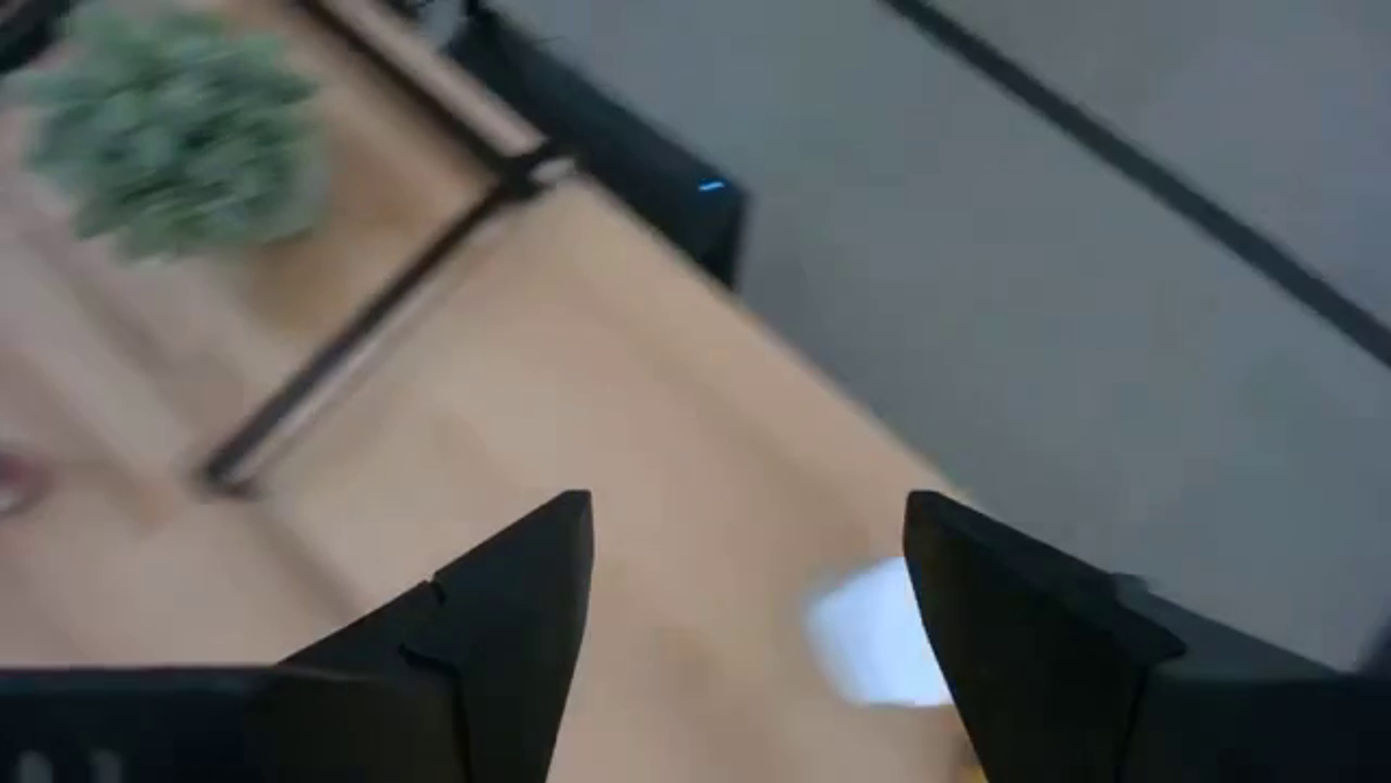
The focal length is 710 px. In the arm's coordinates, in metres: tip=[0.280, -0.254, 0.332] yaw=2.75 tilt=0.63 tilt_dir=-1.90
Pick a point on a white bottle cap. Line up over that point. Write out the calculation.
White bottle cap: at (881, 634)
Where the gripper would land: (737, 564)
Error right in the picture ≈ 0.058 m
Error up in the picture ≈ -0.028 m
Picture right, in the arm's axes = (cos(yaw), sin(yaw)) = (cos(2.75), sin(2.75)) = (-0.924, 0.382)
Picture up, in the arm's axes = (-sin(yaw), cos(yaw)) = (-0.382, -0.924)
Move = error right · picture right + error up · picture up = 0.058 · (-0.924, 0.382) + (-0.028) · (-0.382, -0.924) = (-0.043, 0.048) m
New position = tip + move = (0.280, -0.254) + (-0.043, 0.048) = (0.237, -0.206) m
Distance to move = √((-0.043)² + 0.048²) = 0.064 m
Lined up already (within 0.02 m)? 0.064 ≥ 0.02, so no
